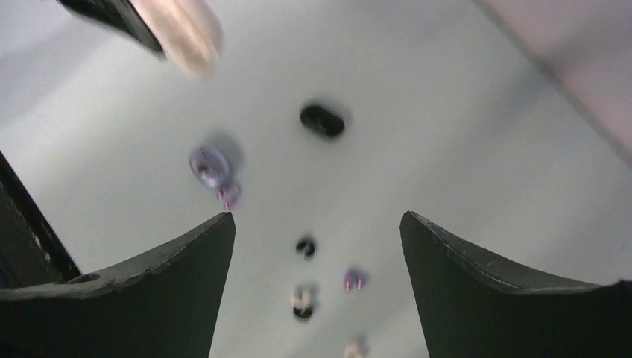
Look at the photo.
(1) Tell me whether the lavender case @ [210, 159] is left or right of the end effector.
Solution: Left.
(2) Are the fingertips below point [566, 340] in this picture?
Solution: No.
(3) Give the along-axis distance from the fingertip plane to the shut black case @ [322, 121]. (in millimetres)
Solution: 261 mm.
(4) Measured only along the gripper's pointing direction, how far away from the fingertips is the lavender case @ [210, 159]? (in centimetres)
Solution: 21 cm.
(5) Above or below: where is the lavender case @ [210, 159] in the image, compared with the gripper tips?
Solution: Above.
